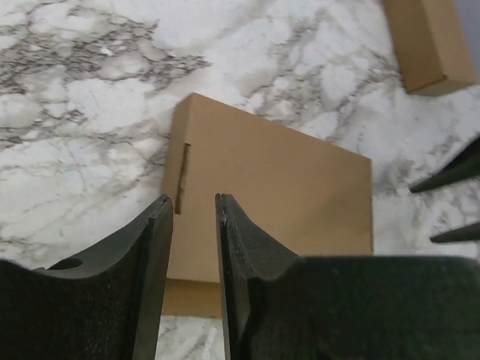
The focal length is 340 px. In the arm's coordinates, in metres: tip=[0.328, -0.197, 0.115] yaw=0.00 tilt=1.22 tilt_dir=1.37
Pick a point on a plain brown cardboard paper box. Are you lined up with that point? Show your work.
Plain brown cardboard paper box: pixel (431, 49)
Where the gripper would land, going straight down: (129, 223)
Error right in the image ≈ 0.361 m
Error up in the image ≈ 0.232 m
Image right, in the arm's axes = (cos(yaw), sin(yaw)) = (cos(0.00), sin(0.00)) = (1.000, 0.000)
Image up, in the arm's axes = (-sin(yaw), cos(yaw)) = (0.000, 1.000)
Move = error right × image right + error up × image up = 0.361 × (1.000, 0.000) + 0.232 × (0.000, 1.000) = (0.361, 0.232) m
Goal = tip + move = (0.328, -0.197) + (0.361, 0.232) = (0.689, 0.035) m
Length of the move = √(0.361² + 0.232²) = 0.429 m
Lined up (within 0.02 m)? 0.429 ≥ 0.02, so no
